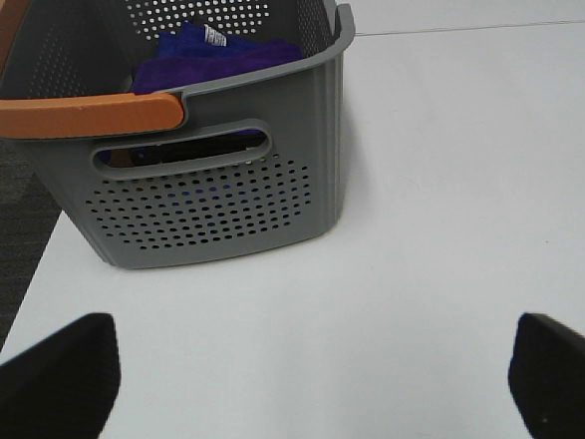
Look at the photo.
To reach the grey perforated basket located at (214, 200), the hand has to go left.
By my estimate, the grey perforated basket located at (214, 200) is 15 inches from the camera.
